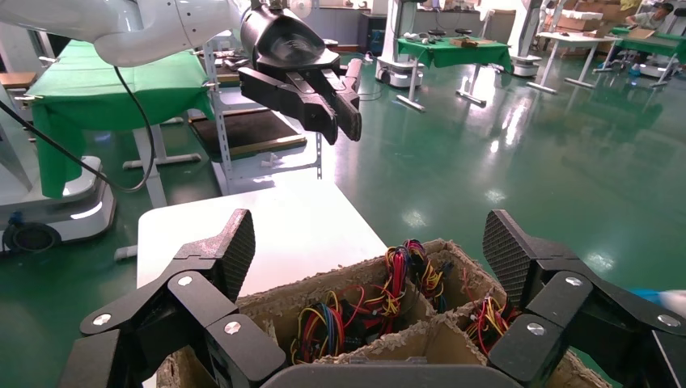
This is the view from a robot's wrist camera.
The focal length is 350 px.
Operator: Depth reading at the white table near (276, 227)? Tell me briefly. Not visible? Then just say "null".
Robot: 96.6cm from the camera.
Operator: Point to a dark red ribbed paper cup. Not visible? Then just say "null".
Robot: null
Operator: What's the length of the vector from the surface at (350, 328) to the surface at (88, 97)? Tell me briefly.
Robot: approx 124.5cm
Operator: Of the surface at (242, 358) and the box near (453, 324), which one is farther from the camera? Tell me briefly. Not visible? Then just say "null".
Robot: the box near (453, 324)
